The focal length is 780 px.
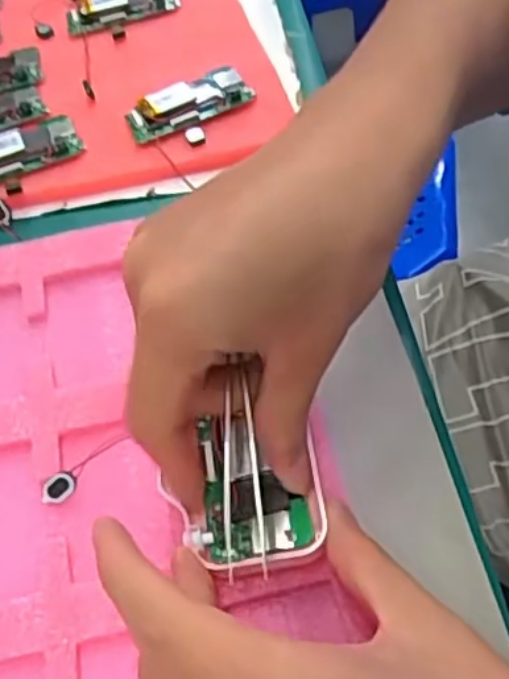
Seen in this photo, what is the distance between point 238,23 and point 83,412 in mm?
274

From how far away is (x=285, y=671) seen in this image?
0.666 feet

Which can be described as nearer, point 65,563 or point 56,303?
point 65,563

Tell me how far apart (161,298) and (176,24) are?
315 millimetres

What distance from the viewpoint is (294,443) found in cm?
28.8

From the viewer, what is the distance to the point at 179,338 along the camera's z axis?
24.6cm

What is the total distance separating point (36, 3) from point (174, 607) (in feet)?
1.461

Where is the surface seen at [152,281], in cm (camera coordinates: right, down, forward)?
(-3.2, -1.8, 24.4)

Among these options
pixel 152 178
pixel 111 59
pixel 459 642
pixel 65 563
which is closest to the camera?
pixel 459 642

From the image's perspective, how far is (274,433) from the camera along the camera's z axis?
285 mm

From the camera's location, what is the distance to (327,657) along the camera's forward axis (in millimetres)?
210

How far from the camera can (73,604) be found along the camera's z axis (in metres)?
0.286

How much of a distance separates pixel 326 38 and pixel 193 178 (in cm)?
130.4

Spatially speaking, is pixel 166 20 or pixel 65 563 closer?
pixel 65 563

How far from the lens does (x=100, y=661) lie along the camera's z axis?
27.5cm

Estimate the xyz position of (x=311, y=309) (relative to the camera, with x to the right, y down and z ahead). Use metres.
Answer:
(0.019, -0.010, 0.256)

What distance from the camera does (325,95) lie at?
0.936 feet

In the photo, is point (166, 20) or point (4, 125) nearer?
point (4, 125)

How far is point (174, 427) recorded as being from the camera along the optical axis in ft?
0.875

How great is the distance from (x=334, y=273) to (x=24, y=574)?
164 millimetres

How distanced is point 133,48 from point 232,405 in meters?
0.292

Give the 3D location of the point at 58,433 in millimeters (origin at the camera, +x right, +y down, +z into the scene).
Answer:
(-83, 39, 327)

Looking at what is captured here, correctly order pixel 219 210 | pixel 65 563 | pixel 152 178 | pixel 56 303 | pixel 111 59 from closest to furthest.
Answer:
pixel 219 210
pixel 65 563
pixel 56 303
pixel 152 178
pixel 111 59
